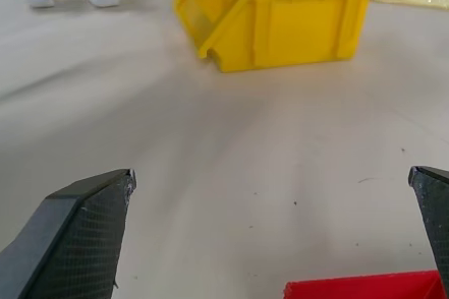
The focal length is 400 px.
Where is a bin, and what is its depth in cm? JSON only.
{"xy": [294, 10], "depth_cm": 35.6}
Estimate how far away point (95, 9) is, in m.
0.477
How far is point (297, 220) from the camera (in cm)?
24.4
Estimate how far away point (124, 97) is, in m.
0.343
